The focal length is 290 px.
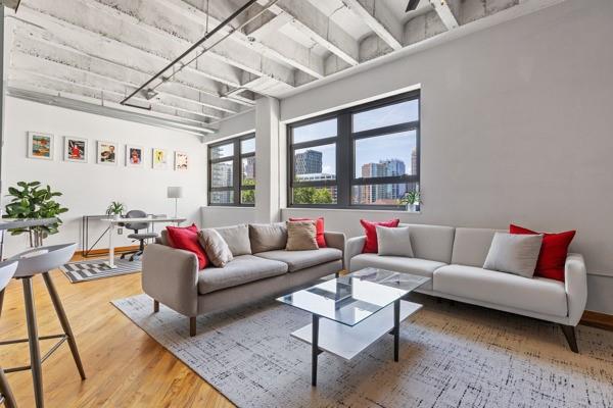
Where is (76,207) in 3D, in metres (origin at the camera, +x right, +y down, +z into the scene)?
(-4.30, 0.07, 5.39)

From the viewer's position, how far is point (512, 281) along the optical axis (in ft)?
7.76

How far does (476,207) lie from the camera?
331 centimetres

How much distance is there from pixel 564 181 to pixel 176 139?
22.9ft

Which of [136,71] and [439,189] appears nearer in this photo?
[439,189]

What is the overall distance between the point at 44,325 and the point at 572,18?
556cm

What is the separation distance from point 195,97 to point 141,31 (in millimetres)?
1858

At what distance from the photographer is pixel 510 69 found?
3076mm

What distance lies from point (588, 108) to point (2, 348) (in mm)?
5238

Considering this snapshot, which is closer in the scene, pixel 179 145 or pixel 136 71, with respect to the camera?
pixel 136 71

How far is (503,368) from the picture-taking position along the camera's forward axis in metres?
1.88

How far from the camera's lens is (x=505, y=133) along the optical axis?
10.2 feet

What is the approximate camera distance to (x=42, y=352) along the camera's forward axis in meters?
2.08

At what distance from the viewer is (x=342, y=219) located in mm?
4598

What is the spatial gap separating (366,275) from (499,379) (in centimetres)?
116

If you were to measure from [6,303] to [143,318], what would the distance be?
64.3 inches

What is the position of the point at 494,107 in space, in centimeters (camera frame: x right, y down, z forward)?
(207, -106, 318)

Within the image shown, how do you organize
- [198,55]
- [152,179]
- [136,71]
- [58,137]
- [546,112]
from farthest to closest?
[152,179] > [58,137] > [136,71] > [198,55] > [546,112]

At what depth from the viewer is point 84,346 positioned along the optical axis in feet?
7.11

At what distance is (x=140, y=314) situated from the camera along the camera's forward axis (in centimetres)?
272

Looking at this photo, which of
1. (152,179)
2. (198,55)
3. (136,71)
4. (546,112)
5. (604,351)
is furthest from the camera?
(152,179)

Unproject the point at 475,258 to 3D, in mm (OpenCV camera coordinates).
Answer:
(1735, 561, 2965)

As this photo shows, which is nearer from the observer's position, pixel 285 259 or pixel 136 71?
pixel 285 259
